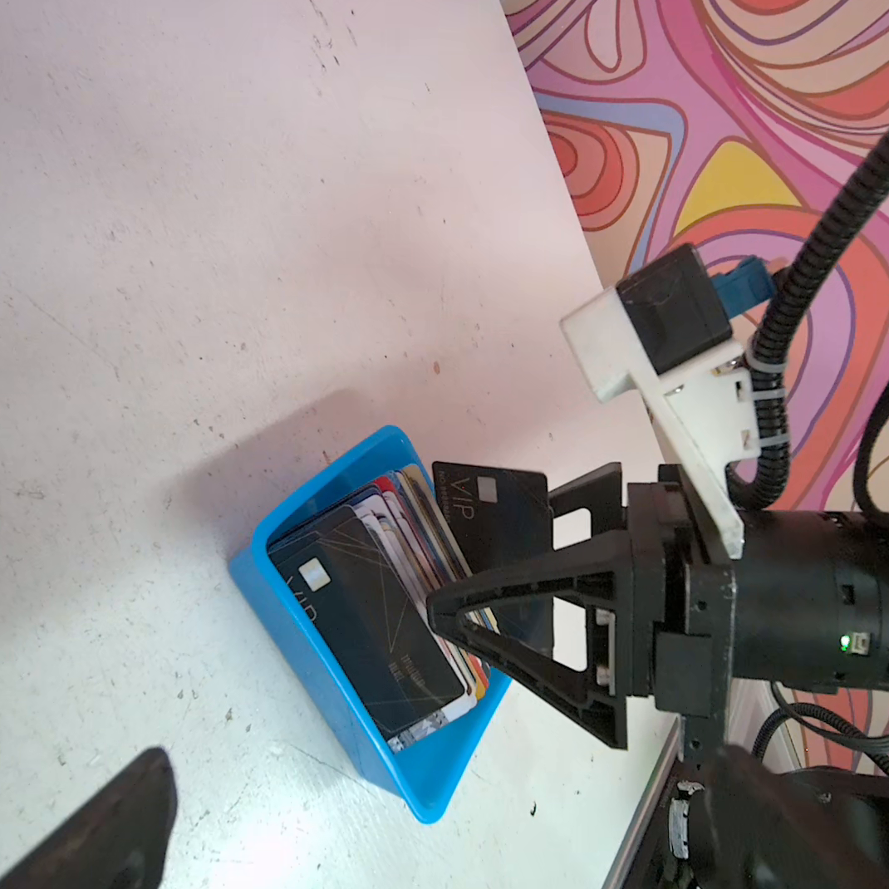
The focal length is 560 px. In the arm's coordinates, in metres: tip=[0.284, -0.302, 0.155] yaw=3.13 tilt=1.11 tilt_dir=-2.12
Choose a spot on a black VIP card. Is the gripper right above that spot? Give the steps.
Black VIP card: at (330, 558)
Spot straight below the gripper: (127, 761)
Error right in the picture ≈ 0.048 m
Error up in the picture ≈ 0.066 m
Picture right, in the arm's axes = (cos(yaw), sin(yaw)) = (cos(3.13), sin(3.13)) = (-1.000, 0.012)
Picture up, in the arm's axes = (-sin(yaw), cos(yaw)) = (-0.012, -1.000)
Move = error right * picture right + error up * picture up = 0.048 * (-1.000, 0.012) + 0.066 * (-0.012, -1.000) = (-0.049, -0.065) m
New position = tip + move = (0.284, -0.302) + (-0.049, -0.065) = (0.235, -0.367) m
Distance to move = sqrt((-0.049)^2 + (-0.065)^2) = 0.081 m
Lined up (within 0.02 m)? 0.081 >= 0.02, so no
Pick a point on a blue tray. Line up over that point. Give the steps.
Blue tray: at (418, 773)
Spot straight below the gripper: (127, 761)
Error right in the picture ≈ 0.103 m
Error up in the picture ≈ -0.008 m
Picture right, in the arm's axes = (cos(yaw), sin(yaw)) = (cos(3.13), sin(3.13)) = (-1.000, 0.012)
Picture up, in the arm's axes = (-sin(yaw), cos(yaw)) = (-0.012, -1.000)
Move = error right * picture right + error up * picture up = 0.103 * (-1.000, 0.012) + (-0.008) * (-0.012, -1.000) = (-0.103, 0.009) m
New position = tip + move = (0.284, -0.302) + (-0.103, 0.009) = (0.181, -0.293) m
Distance to move = sqrt((-0.103)^2 + 0.009^2) = 0.103 m
Already lined up (within 0.02 m)? 0.103 >= 0.02, so no
